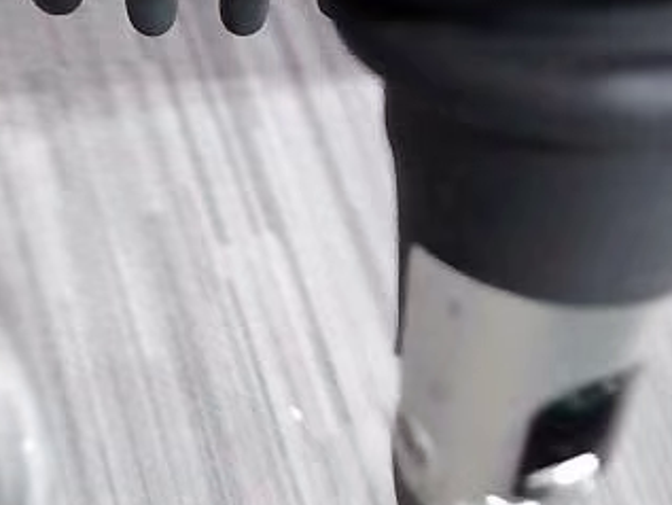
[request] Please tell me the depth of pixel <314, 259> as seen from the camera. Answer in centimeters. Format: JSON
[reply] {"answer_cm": 68.4}
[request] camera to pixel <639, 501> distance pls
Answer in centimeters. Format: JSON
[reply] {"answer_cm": 95.0}
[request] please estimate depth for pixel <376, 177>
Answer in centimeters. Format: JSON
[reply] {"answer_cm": 77.0}
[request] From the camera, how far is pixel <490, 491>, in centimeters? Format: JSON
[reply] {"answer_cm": 9.3}
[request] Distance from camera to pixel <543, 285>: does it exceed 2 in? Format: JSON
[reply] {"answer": true}
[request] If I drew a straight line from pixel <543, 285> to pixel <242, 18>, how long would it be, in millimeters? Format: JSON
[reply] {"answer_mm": 141}
